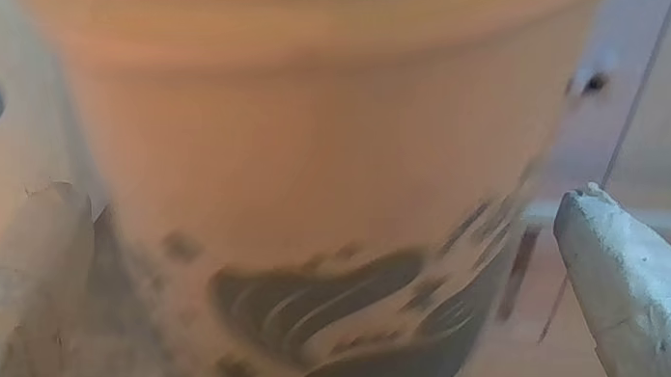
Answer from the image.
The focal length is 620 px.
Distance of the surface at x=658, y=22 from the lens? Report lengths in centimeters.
21.4 centimeters

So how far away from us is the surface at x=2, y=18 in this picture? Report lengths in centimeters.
15.1 centimeters

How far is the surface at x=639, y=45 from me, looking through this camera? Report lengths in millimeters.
219 millimeters

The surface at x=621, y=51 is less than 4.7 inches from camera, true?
no

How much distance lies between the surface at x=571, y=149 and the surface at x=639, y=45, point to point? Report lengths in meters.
0.041 meters

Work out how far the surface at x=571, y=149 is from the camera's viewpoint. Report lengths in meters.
0.241 meters

